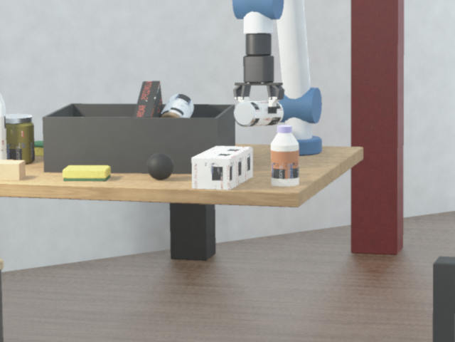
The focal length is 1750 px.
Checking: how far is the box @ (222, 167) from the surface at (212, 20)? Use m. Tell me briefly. Somewhere around 3.82 m.
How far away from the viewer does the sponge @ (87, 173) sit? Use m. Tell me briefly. Depth: 3.63 m.
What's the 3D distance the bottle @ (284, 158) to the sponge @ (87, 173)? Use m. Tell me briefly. ~0.42 m
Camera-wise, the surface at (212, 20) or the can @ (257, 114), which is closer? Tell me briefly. I'd say the can @ (257, 114).
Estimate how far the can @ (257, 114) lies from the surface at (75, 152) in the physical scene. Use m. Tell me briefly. Roughly 0.41 m in a straight line.
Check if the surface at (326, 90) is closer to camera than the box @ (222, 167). No.
